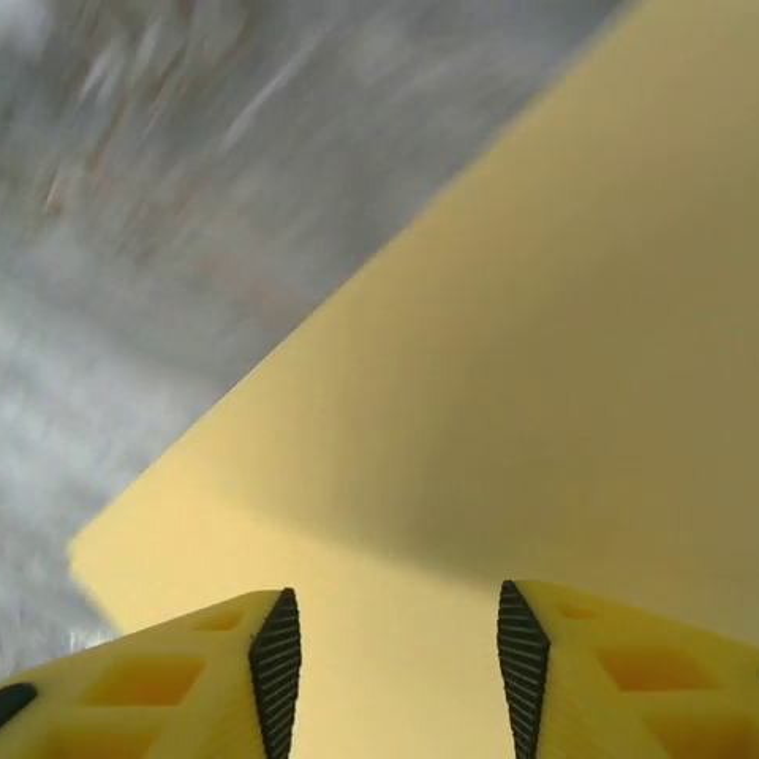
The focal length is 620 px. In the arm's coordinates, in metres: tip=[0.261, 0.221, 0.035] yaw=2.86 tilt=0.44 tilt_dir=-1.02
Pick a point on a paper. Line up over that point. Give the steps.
Paper: at (595, 364)
Spot straight below the gripper: (434, 556)
Error right in the image ≈ 0.027 m
Error up in the image ≈ 0.036 m
Image right, in the arm's axes = (cos(yaw), sin(yaw)) = (cos(2.86), sin(2.86)) = (-0.961, 0.278)
Image up, in the arm's axes = (-sin(yaw), cos(yaw)) = (-0.278, -0.961)
Move = error right * image right + error up * image up = 0.027 * (-0.961, 0.278) + 0.036 * (-0.278, -0.961) = (-0.036, -0.027) m
Target = tip + move = (0.261, 0.221) + (-0.036, -0.027) = (0.225, 0.194) m
Length of the move = sqrt((-0.036)^2 + (-0.027)^2) = 0.045 m
Lined up before the move (within 0.02 m)? 0.045 >= 0.02, so no
